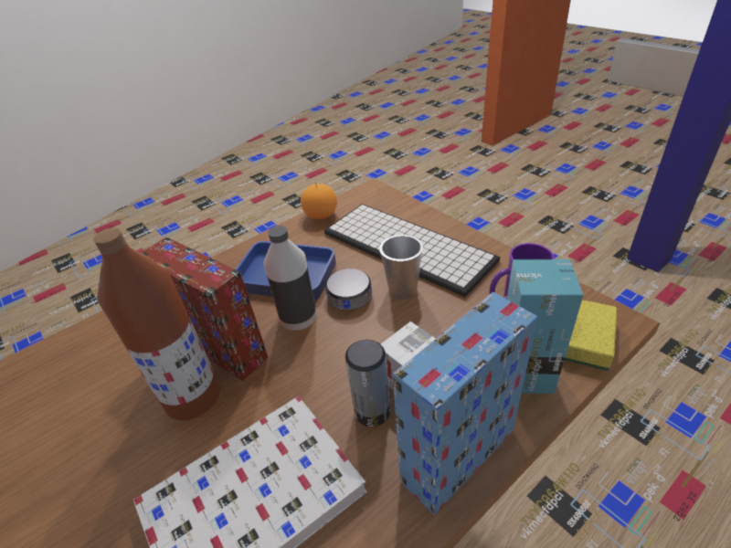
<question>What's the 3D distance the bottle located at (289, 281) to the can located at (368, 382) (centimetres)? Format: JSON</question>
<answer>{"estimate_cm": 23.9}</answer>
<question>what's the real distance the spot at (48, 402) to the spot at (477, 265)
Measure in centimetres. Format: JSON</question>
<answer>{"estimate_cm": 77.0}</answer>
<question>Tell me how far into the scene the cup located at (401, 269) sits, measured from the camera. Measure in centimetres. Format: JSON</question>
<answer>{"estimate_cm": 81.8}</answer>
